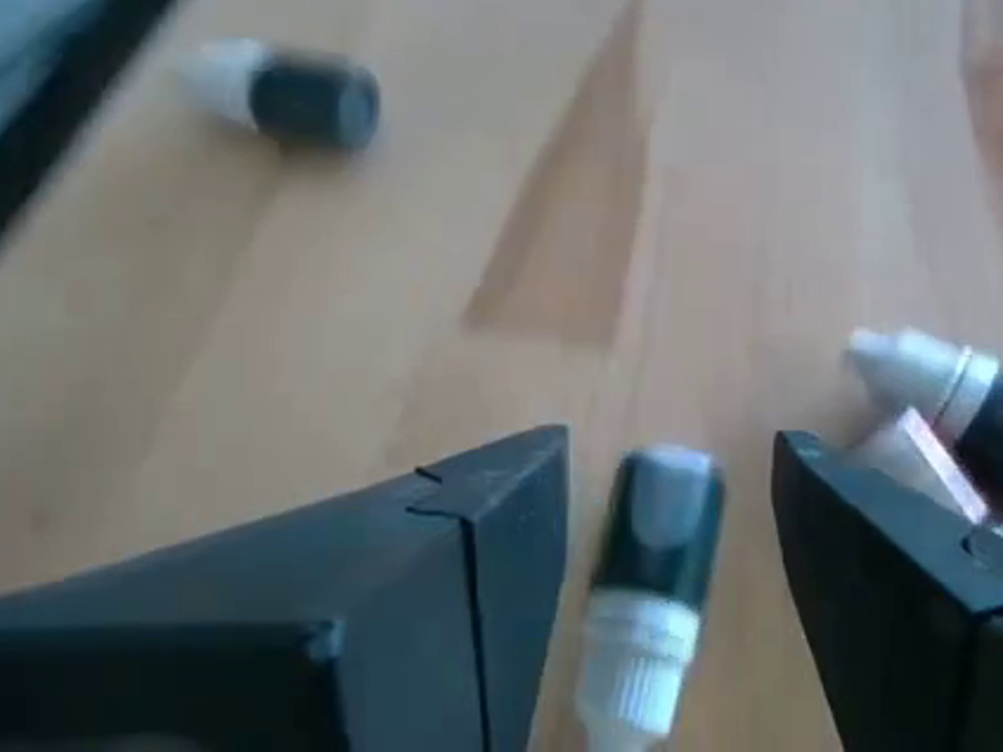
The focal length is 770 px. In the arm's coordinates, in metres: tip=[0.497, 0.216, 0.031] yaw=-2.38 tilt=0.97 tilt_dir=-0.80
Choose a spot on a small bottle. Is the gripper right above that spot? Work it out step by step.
Small bottle: pixel (644, 620)
Going straight down, the gripper lands at: (676, 504)
Error right in the picture ≈ -0.005 m
Error up in the picture ≈ -0.017 m
Picture right, in the arm's axes = (cos(yaw), sin(yaw)) = (cos(-2.38), sin(-2.38)) = (-0.724, -0.690)
Picture up, in the arm's axes = (-sin(yaw), cos(yaw)) = (0.690, -0.724)
Move = error right * picture right + error up * picture up = -0.005 * (-0.724, -0.690) + (-0.017) * (0.690, -0.724) = (-0.008, 0.016) m
Target = tip + move = (0.497, 0.216) + (-0.008, 0.016) = (0.489, 0.232) m
Distance to move = sqrt((-0.008)^2 + 0.016^2) = 0.018 m
Lined up (within 0.02 m)? 0.018 < 0.02, so yes
